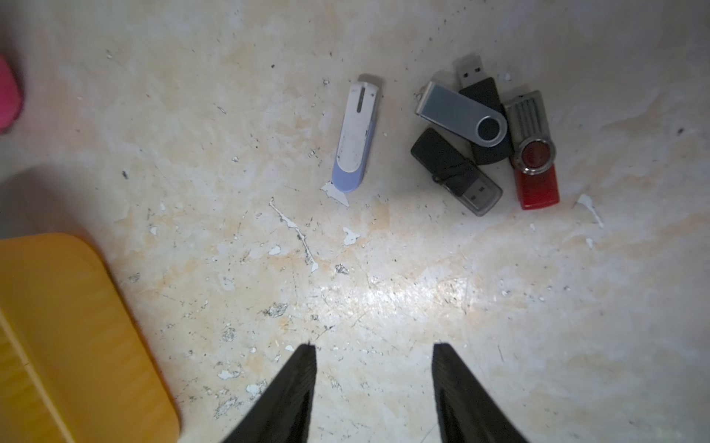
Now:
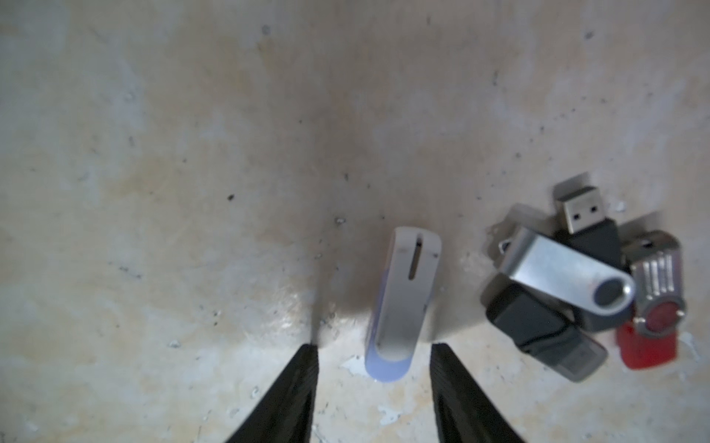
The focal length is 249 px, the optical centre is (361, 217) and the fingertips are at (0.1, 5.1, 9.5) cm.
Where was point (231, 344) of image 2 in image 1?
[262, 163]
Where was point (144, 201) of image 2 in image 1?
[234, 68]
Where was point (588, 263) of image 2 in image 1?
[472, 105]
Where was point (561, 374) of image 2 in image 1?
[467, 206]
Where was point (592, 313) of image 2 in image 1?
[479, 146]
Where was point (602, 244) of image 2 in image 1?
[484, 93]
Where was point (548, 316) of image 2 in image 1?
[452, 153]
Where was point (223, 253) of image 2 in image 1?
[265, 100]
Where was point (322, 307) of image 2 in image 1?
[313, 141]
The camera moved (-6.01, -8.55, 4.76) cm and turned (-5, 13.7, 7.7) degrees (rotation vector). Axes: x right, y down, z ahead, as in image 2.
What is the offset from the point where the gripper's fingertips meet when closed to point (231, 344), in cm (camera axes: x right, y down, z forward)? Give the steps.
Same point in image 1: (262, 163)
Lens distortion: small
Corrected for the turn = (262, 163) rotated by (5, -13.7, -7.7) degrees = (171, 151)
Shift in y = 151 - 344 = -193 px
Pixels from centre = 151 - 217 = -66 px
Depth = (focal length * move down - pixels from centre * move ahead) / shift = (249 * (-8.55) - (-66) * 4.76) / (-193) = (-2128.95 - (-314.16)) / (-193) = -1814.79 / (-193) = 9.4 cm
Right of the camera: about -5.0 cm
Down from the camera: about 4.5 cm
From the fingertips = (right, down, depth) - fingertips = (-5.0, 4.5, 9.4) - (0.1, 5.1, 9.5) = (-5.1, -0.6, -0.1) cm
If I closed now, would that point be between the fingertips? no
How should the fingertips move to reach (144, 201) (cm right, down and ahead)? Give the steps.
Same point in image 1: (234, 68)
Lens distortion: small, but non-square pixels can throw off triangulation
Depth: about 8.2 cm
Right of the camera = (x - centre x) * depth / focal length = (144 - 361) * 8.2 / 249 = -7.1 cm
Down from the camera = (y - centre y) * depth / focal length = (201 - 217) * 8.2 / 249 = -0.5 cm
From the fingertips = (right, down, depth) - fingertips = (-7.1, -0.5, 8.2) - (0.1, 5.1, 9.5) = (-7.2, -5.6, -1.3) cm
If I closed now, would that point be between the fingertips? no
